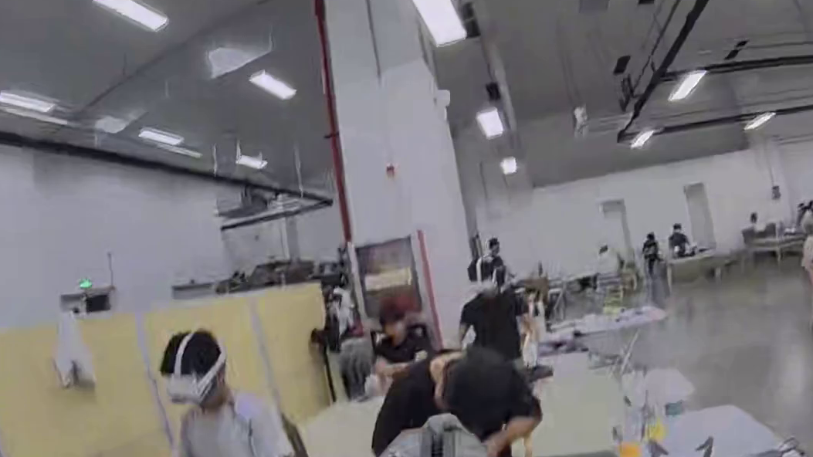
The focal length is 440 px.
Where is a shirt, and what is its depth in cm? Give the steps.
Position in the image: (492, 316)
Edges: (460, 320), (518, 325)
Apparent span = sqrt((518 - 460)**2 + (325 - 320)**2) = 58 px
Physical span ~ 42.0 cm
Depth = focal length * physical span / apparent span = 440 * 42.0 / 58 = 318.6 cm
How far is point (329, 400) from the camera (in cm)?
351.6
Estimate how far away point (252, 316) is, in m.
2.936
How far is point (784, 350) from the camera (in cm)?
318.1
